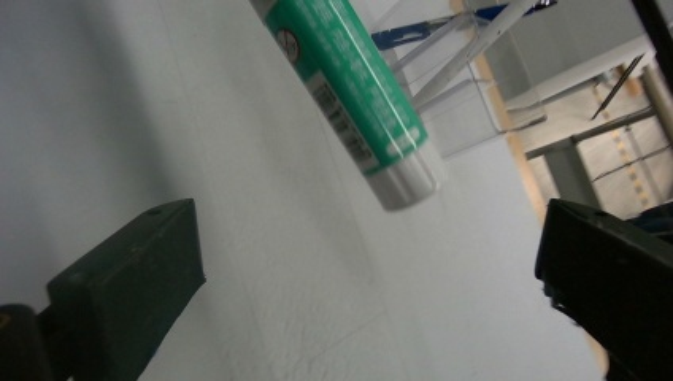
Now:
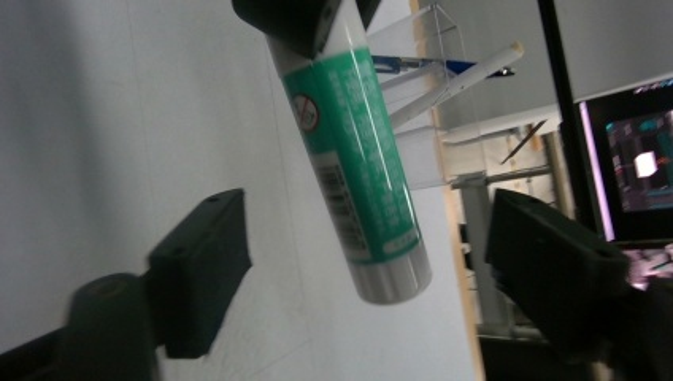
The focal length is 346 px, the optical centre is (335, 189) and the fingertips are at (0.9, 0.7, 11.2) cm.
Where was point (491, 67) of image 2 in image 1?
[526, 2]
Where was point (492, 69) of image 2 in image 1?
[529, 3]
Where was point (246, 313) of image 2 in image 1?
[318, 287]
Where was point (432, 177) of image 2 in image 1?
[484, 131]
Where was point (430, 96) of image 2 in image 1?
[466, 50]
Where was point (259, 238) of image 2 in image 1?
[319, 218]
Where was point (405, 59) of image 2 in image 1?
[433, 21]
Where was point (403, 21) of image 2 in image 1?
out of view
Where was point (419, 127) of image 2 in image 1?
[459, 83]
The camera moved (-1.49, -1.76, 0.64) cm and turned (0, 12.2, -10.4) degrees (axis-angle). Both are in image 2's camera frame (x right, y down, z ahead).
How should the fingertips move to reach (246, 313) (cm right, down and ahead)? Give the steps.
In image 1: (318, 287)
Lens distortion: small
Corrected for the turn = (318, 287) rotated by (0, -12.2, 10.4) degrees = (224, 279)
Shift in y = 279 - 313 = -34 px
Pixels from centre = 279 - 189 = 90 px
Depth = (focal length * move down - pixels from centre * move ahead) / shift = (346 * (-1.76) - 90 * 0.64) / (-34) = (-608.96 - 57.6) / (-34) = -666.56 / (-34) = 19.6 cm
Right of the camera = (x - centre x) * depth / focal length = (246 - 335) * 19.6 / 346 = -5.0 cm
Down from the camera = (y - centre y) * depth / focal length = (313 - 189) * 19.6 / 346 = 7.0 cm
From the fingertips = (right, down, depth) - fingertips = (-5.0, 7.0, 19.6) - (0.9, 0.7, 11.2) = (-5.9, 6.3, 8.4) cm
Between the fingers? no
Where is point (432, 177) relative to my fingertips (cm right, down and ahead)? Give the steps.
In image 1: (484, 131)
Lens distortion: small
Corrected for the turn = (484, 131) rotated by (0, -12.2, 10.4) degrees = (411, 154)
Shift in y = 154 - 177 = -23 px
Pixels from centre = 154 - 189 = -35 px
Depth = (focal length * move down - pixels from centre * move ahead) / shift = (346 * (-1.76) - (-35) * 0.64) / (-23) = (-608.96 - (-22.4)) / (-23) = -586.56 / (-23) = 25.5 cm
Right of the camera = (x - centre x) * depth / focal length = (432 - 335) * 25.5 / 346 = 7.1 cm
Down from the camera = (y - centre y) * depth / focal length = (177 - 189) * 25.5 / 346 = -0.9 cm
From the fingertips = (right, down, depth) - fingertips = (7.1, -0.9, 25.5) - (0.9, 0.7, 11.2) = (6.2, -1.6, 14.3) cm
Between the fingers? no
